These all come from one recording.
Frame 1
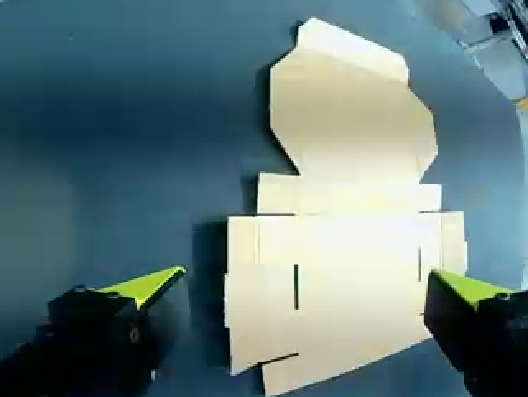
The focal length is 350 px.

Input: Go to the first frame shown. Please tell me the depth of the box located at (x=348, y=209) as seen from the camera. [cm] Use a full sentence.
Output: The z-distance from the camera to the box located at (x=348, y=209) is 35.7 centimeters.
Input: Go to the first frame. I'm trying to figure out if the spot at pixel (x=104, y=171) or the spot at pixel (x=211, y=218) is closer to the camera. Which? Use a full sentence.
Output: For the spot at pixel (x=104, y=171) versus the spot at pixel (x=211, y=218), closer to the camera is the spot at pixel (x=104, y=171).
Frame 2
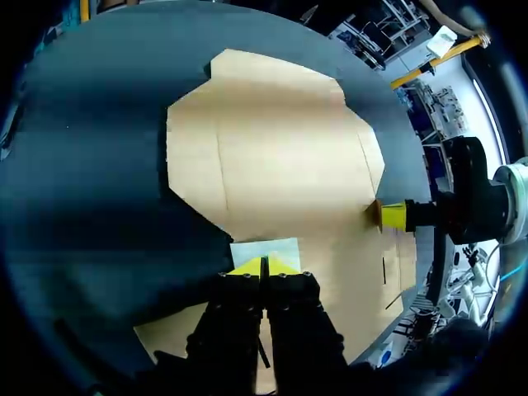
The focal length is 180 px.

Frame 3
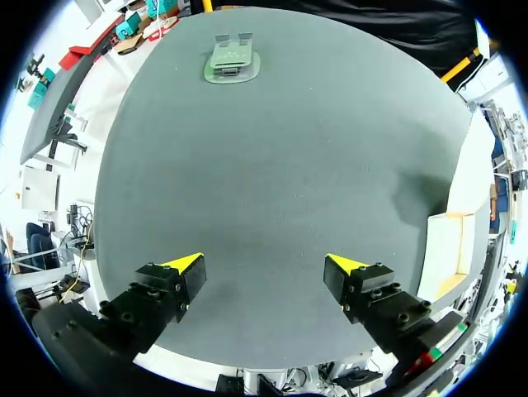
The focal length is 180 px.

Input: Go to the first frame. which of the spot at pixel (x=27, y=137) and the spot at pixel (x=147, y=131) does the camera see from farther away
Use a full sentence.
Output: From the camera's viewpoint, the farther of the spot at pixel (x=27, y=137) and the spot at pixel (x=147, y=131) is the spot at pixel (x=147, y=131).
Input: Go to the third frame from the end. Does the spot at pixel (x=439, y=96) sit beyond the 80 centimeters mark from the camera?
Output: No.
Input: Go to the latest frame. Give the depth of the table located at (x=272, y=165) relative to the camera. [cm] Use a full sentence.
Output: Looking through the camera, the table located at (x=272, y=165) is about 19.1 centimeters away.
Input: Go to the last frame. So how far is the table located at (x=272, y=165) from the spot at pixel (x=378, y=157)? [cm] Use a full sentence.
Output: A straight line from the table located at (x=272, y=165) to the spot at pixel (x=378, y=157) would be 14.8 centimeters long.
